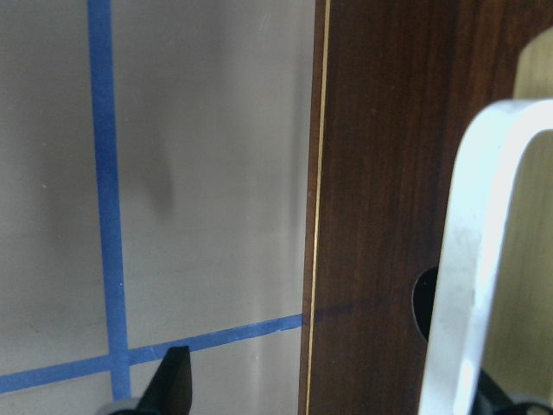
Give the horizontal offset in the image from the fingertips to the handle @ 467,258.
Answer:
3.8cm to the right
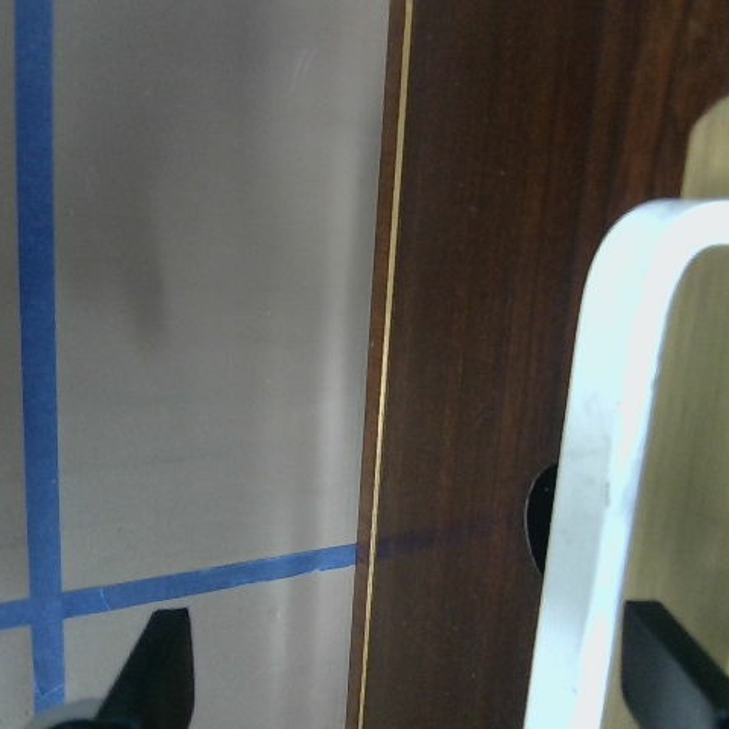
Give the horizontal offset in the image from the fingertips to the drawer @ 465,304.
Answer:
2.4cm to the right
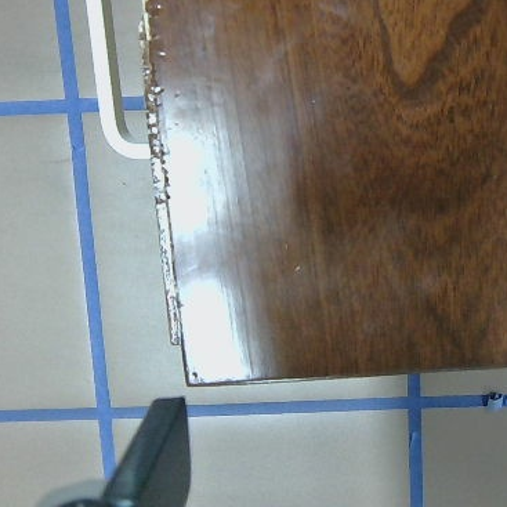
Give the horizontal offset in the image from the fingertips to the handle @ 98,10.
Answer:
12.0cm to the left
